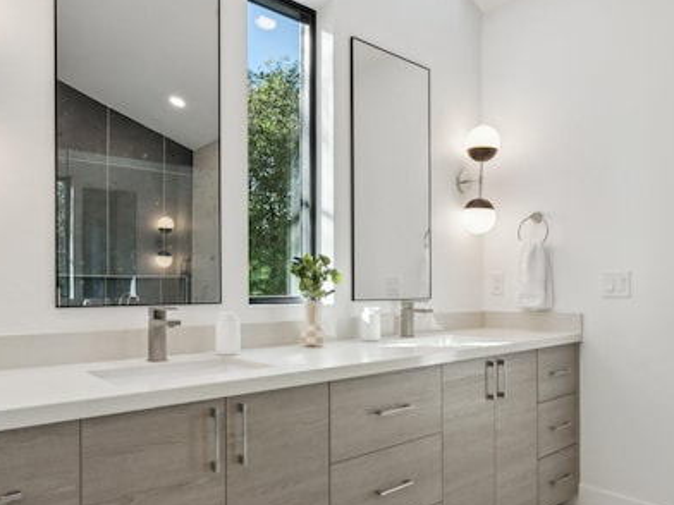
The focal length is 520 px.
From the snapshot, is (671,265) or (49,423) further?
(671,265)

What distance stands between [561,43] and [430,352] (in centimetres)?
181

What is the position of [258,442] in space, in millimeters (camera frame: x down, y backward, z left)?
(479, -1285, 197)

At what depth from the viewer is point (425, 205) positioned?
8.64ft

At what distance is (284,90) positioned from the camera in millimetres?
2252

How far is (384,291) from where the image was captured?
243cm

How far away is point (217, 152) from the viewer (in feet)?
6.21

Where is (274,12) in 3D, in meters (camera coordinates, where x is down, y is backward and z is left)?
(-0.99, -2.25, 0.26)

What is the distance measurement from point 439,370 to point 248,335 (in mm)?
701

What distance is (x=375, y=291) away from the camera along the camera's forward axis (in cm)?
239

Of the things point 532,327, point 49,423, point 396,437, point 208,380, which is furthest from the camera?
point 532,327

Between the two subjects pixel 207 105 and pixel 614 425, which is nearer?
pixel 207 105

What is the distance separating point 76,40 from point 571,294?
7.50 ft

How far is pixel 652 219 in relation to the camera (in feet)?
7.51

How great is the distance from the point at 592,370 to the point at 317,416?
164 cm

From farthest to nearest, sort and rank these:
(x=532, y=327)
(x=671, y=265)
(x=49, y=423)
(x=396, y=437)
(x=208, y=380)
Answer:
(x=532, y=327)
(x=671, y=265)
(x=396, y=437)
(x=208, y=380)
(x=49, y=423)

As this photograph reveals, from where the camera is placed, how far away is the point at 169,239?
1761 mm

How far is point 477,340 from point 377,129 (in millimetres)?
1057

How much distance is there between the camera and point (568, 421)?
242 centimetres

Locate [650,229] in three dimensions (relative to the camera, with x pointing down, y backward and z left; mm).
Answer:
(-96, -2292, -1366)

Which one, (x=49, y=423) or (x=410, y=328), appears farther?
(x=410, y=328)

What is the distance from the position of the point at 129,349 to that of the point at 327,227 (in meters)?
0.98

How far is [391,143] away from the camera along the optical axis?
2.51m
